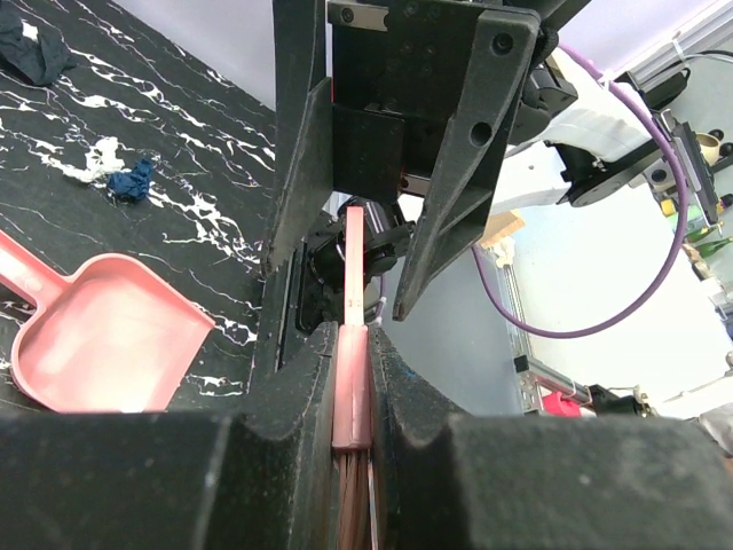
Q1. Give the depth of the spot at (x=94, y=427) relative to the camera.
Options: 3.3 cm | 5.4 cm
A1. 3.3 cm

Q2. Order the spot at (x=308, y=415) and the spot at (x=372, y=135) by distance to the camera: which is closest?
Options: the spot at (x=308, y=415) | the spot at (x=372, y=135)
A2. the spot at (x=308, y=415)

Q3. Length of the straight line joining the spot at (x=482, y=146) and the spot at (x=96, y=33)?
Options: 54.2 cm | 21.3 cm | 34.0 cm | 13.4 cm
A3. 54.2 cm

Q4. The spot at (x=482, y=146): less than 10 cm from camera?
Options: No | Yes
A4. No

